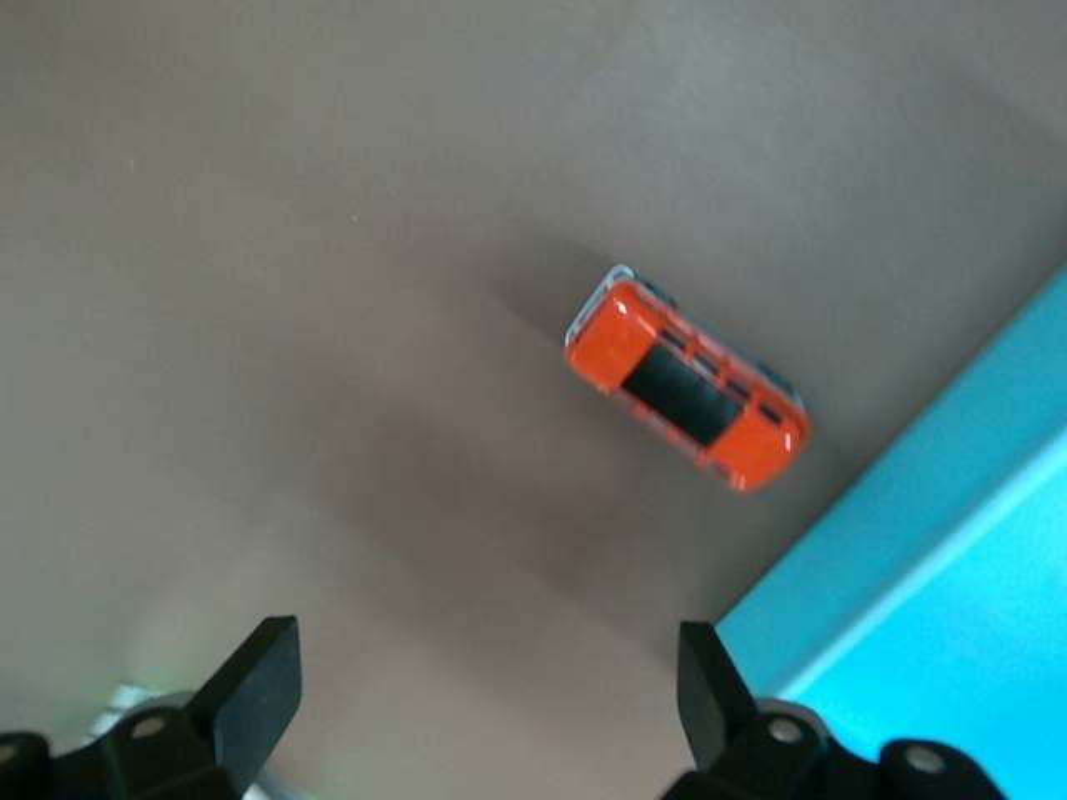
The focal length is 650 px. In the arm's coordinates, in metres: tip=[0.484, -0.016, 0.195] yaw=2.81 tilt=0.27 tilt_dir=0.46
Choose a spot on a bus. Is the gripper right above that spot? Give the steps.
Bus: pixel (687, 380)
Going straight down, the gripper lands at: (583, 402)
Error right in the image ~ 0.052 m
Error up in the image ~ 0.030 m
Image right, in the arm's axes = (cos(yaw), sin(yaw)) = (cos(2.81), sin(2.81)) = (-0.946, 0.326)
Image up, in the arm's axes = (-sin(yaw), cos(yaw)) = (-0.326, -0.946)
Move = error right * image right + error up * image up = 0.052 * (-0.946, 0.326) + 0.030 * (-0.326, -0.946) = (-0.059, -0.011) m
New position = tip + move = (0.484, -0.016) + (-0.059, -0.011) = (0.425, -0.027) m
Distance to move = sqrt((-0.059)**2 + (-0.011)**2) = 0.060 m
Lined up (within 0.02 m)? 0.060 >= 0.02, so no
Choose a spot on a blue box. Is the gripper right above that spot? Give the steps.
Blue box: pixel (951, 584)
Going straight down, the gripper lands at: (583, 402)
Error right in the image ~ 0.202 m
Error up in the image ~ -0.094 m
Image right, in the arm's axes = (cos(yaw), sin(yaw)) = (cos(2.81), sin(2.81)) = (-0.946, 0.326)
Image up, in the arm's axes = (-sin(yaw), cos(yaw)) = (-0.326, -0.946)
Move = error right * image right + error up * image up = 0.202 * (-0.946, 0.326) + (-0.094) * (-0.326, -0.946) = (-0.160, 0.155) m
New position = tip + move = (0.484, -0.016) + (-0.160, 0.155) = (0.324, 0.139) m
Distance to move = sqrt((-0.160)**2 + 0.155**2) = 0.223 m
Lined up (within 0.02 m)? 0.223 >= 0.02, so no
